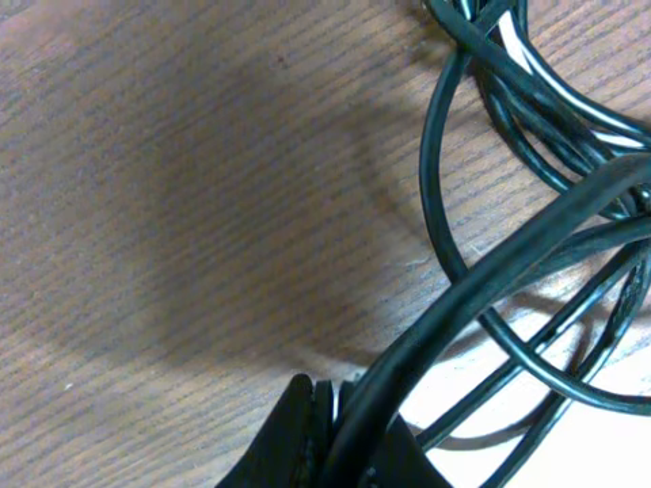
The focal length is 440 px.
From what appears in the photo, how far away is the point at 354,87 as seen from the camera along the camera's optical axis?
0.125 metres

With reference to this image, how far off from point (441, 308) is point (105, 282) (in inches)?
4.20

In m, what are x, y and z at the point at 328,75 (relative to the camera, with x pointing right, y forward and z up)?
(0.001, 0.126, 0.048)

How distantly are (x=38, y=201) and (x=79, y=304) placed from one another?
33 mm

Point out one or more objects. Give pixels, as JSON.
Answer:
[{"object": "thin black cable", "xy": [537, 244]}]

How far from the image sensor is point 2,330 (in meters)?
0.137

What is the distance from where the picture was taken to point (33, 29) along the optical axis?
0.429ft

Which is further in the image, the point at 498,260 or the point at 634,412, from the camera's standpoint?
the point at 634,412

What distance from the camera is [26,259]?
0.443ft

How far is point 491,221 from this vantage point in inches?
4.93

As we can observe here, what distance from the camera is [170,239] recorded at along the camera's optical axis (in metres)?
0.132

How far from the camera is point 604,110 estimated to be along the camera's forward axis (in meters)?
0.120

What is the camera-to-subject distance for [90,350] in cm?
13.6

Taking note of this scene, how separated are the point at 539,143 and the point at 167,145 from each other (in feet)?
0.350

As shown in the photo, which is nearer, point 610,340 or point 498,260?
point 498,260

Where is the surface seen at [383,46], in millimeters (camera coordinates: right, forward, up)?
(16, 124, 56)

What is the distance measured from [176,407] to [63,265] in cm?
5.5

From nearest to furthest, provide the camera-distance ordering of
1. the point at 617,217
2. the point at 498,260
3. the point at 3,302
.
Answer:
the point at 498,260 < the point at 617,217 < the point at 3,302
